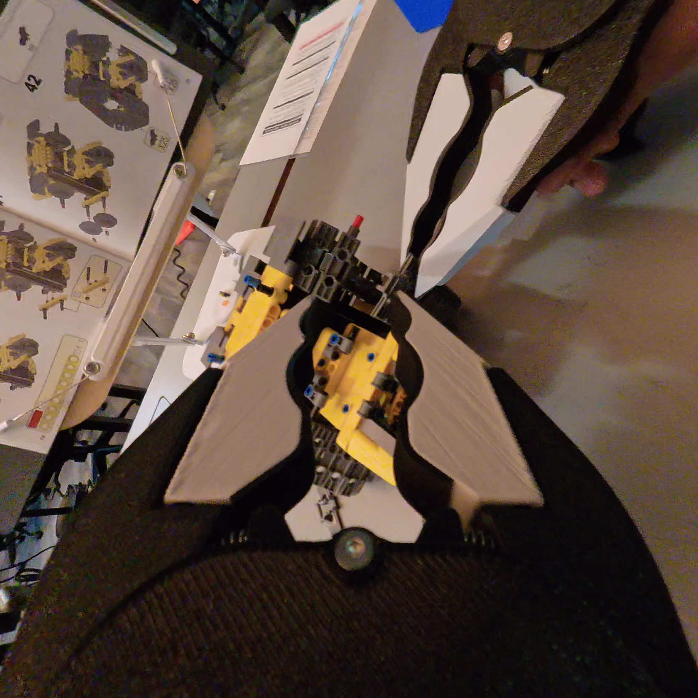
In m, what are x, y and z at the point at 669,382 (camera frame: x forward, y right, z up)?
(0.159, 0.155, -0.016)

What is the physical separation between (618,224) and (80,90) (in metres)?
0.403

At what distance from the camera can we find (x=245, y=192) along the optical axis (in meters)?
0.551

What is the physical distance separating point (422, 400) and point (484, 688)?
5.1 cm

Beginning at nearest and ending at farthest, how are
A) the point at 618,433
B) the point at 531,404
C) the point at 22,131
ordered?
the point at 531,404
the point at 618,433
the point at 22,131

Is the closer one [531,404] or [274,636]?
[274,636]

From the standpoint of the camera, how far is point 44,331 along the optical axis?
295 millimetres

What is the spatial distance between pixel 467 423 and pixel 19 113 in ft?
1.248

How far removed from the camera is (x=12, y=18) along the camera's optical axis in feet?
0.827

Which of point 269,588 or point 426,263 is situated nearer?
point 269,588

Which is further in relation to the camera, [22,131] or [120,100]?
[120,100]

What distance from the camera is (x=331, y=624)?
0.046 metres

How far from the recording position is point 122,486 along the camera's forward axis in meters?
0.067

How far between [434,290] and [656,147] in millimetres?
151

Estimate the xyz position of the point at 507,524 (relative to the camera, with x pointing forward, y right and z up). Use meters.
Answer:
(0.060, 0.028, -0.030)

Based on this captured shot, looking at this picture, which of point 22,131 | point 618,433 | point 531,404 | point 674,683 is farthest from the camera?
point 22,131

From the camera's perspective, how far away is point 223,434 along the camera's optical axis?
0.077 meters

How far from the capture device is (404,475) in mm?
77

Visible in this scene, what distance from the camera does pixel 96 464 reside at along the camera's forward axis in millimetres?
2274

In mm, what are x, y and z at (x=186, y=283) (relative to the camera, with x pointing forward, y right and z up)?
(2564, -1202, 494)

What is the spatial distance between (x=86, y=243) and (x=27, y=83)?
0.389 feet

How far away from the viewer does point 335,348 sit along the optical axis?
0.187 m

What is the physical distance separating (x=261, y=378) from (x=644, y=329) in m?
0.193
